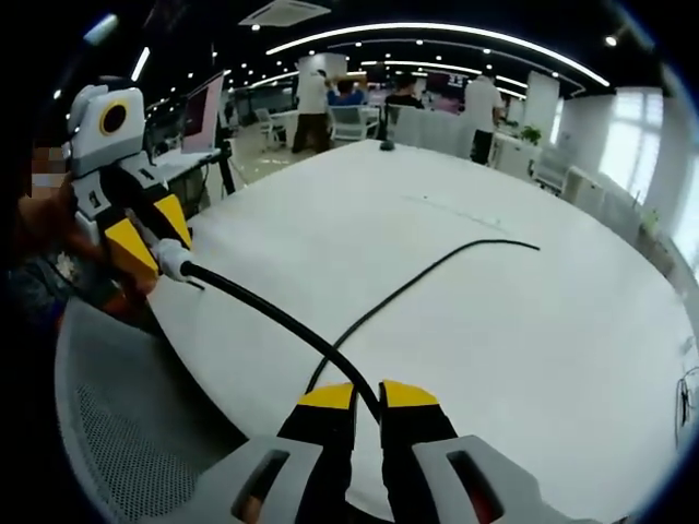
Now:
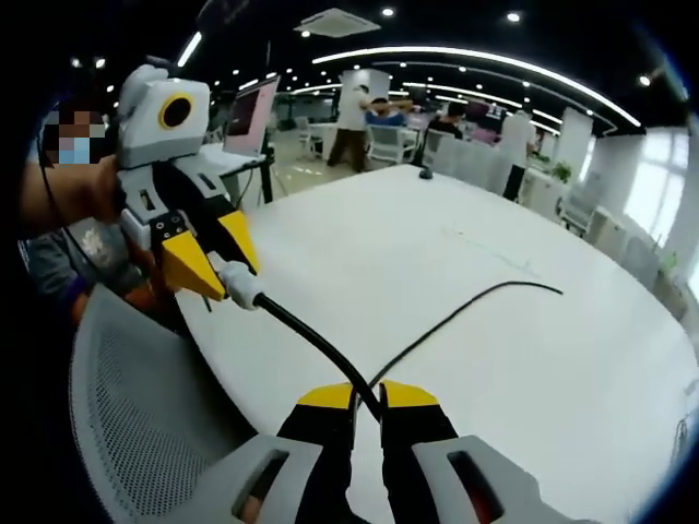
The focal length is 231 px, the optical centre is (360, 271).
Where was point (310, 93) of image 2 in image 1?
[268, 84]
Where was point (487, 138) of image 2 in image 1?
[451, 107]
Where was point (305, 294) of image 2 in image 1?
[267, 275]
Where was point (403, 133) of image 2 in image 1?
[365, 111]
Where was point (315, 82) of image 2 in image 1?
[271, 73]
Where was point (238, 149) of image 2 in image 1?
[195, 148]
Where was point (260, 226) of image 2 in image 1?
[220, 216]
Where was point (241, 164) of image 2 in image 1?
[197, 160]
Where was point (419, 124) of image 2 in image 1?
[380, 101]
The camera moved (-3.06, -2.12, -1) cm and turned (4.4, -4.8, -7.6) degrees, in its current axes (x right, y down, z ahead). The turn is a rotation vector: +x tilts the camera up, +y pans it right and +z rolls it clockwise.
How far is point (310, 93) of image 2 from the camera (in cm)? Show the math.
Same point in image 1: (268, 84)
Lens distortion: too large to triangulate
Estimated depth: about 446.5 cm
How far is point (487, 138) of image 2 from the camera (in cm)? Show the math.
Same point in image 1: (451, 107)
Lens distortion: too large to triangulate
Estimated depth: about 245.7 cm
